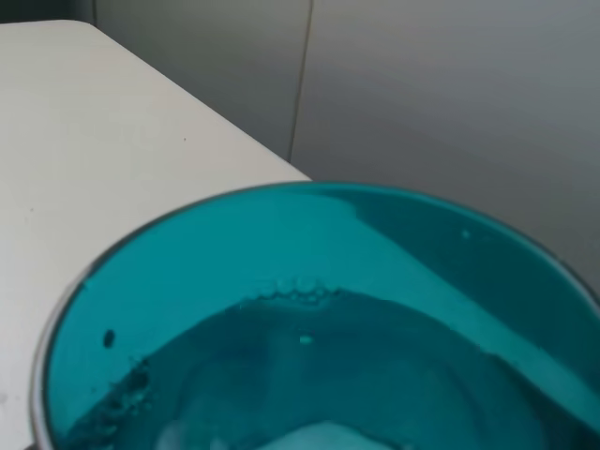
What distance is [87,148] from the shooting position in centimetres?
40.4

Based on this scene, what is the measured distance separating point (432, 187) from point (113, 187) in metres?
0.268

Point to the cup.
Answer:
(319,319)

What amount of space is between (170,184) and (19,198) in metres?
0.091

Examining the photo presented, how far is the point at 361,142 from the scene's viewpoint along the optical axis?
53.5 centimetres

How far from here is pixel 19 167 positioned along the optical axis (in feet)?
1.240

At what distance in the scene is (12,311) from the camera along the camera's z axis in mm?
287

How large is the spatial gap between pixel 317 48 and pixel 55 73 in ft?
0.746

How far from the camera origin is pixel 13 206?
1.143 feet

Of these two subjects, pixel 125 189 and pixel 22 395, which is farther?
pixel 125 189

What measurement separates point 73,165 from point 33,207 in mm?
48

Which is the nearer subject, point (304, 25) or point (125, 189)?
point (125, 189)

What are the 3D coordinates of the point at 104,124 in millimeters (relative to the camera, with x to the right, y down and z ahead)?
(-147, -76, 430)

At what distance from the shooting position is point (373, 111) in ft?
1.684

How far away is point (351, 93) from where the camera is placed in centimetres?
52.3

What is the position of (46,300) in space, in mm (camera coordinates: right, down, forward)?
(-131, 38, 295)

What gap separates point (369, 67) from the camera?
1.639 feet

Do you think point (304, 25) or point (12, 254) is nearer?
point (12, 254)
